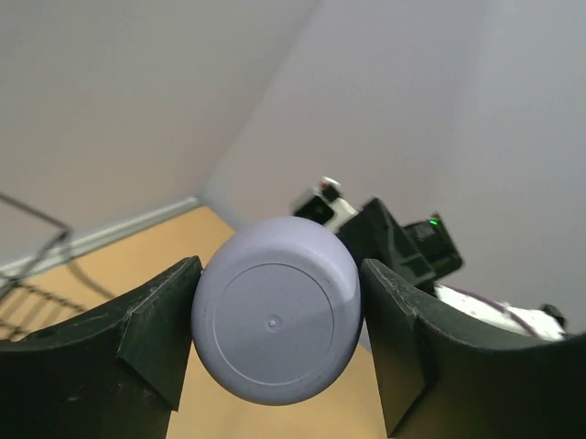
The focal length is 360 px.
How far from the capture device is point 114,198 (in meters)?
0.70

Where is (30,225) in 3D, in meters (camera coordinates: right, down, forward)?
(-0.417, 0.001, 0.558)

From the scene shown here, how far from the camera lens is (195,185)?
97.2 centimetres

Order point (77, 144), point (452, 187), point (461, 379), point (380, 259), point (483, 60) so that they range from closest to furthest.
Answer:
1. point (461, 379)
2. point (380, 259)
3. point (77, 144)
4. point (483, 60)
5. point (452, 187)

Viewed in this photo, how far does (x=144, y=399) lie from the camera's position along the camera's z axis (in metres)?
0.09

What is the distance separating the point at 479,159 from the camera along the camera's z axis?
2.498 ft

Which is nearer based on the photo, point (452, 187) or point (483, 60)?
point (483, 60)

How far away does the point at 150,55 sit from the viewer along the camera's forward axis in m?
0.51

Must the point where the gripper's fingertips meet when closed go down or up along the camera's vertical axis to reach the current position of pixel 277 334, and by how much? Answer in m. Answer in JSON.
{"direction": "down", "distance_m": 0.018}

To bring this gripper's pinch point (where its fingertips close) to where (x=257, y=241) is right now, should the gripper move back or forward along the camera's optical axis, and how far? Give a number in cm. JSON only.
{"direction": "back", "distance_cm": 3.5}

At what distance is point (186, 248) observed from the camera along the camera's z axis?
836mm

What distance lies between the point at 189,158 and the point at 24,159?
39.4cm

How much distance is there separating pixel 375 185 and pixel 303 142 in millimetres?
205

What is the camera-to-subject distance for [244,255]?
0.11m

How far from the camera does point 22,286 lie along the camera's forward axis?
527 millimetres

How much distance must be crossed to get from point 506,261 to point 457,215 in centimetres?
15.2

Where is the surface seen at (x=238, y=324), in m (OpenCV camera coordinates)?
(-0.018, 0.031, 0.113)

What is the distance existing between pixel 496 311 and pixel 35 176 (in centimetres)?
66.8

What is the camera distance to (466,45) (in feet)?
2.31

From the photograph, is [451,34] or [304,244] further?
[451,34]

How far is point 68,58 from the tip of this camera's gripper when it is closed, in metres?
0.42

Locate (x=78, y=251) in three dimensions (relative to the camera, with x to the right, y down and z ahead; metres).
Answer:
(-0.404, 0.049, 0.660)

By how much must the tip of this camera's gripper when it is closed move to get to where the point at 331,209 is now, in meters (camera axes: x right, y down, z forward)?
(0.048, -0.033, 0.267)

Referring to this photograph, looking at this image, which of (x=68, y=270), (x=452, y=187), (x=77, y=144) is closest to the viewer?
(x=77, y=144)

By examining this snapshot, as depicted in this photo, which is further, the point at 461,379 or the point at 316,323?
the point at 316,323

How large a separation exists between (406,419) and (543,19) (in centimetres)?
82.7

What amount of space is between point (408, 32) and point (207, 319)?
79.6cm
